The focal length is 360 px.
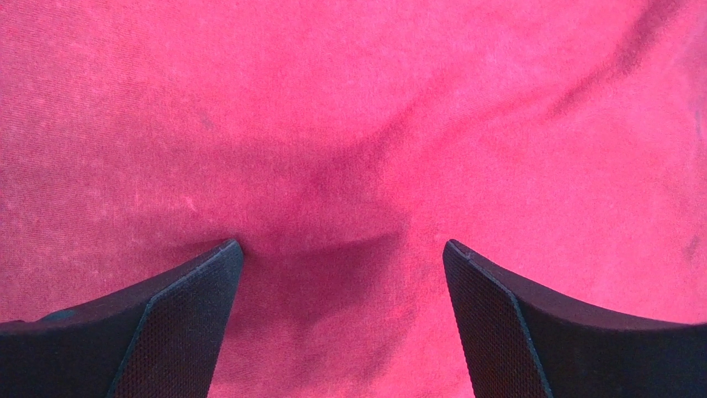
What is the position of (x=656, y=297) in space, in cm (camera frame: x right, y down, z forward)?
(19.6, 6.1, 23.1)

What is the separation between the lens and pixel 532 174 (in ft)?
0.628

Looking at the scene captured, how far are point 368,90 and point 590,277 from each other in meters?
0.173

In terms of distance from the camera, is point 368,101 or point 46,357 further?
point 368,101

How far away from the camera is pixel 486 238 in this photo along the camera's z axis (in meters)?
0.188

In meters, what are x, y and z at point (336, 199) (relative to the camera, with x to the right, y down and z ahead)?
(-0.009, -0.002, 0.163)

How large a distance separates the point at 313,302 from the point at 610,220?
0.590 feet

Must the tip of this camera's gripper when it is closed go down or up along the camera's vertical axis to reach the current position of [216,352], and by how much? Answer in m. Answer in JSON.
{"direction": "down", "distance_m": 0.032}

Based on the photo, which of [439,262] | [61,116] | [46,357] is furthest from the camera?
[439,262]

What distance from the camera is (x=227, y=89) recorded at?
14.5cm

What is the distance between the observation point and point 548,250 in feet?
0.659

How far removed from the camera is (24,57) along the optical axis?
0.126 metres

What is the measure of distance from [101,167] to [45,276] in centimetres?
4.7

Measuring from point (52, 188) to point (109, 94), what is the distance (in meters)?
0.041

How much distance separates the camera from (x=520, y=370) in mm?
81

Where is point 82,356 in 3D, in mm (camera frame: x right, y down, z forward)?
(-49, 27, 64)

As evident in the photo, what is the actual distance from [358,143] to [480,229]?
3.10 inches

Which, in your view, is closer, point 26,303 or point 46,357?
point 46,357

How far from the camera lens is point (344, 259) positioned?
16.7 cm

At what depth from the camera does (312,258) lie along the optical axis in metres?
0.163

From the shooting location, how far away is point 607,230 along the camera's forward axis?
212mm

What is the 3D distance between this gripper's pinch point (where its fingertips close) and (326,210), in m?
0.022

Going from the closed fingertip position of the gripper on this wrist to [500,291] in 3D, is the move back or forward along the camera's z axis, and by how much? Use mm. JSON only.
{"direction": "back", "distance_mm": 57}

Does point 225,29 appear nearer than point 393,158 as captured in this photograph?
Yes

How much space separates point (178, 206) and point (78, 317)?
7.9 cm

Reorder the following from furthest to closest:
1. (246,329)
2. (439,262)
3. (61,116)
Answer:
(439,262) → (246,329) → (61,116)

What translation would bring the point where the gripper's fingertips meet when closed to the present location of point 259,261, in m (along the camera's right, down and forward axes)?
(-0.036, 0.006, 0.008)
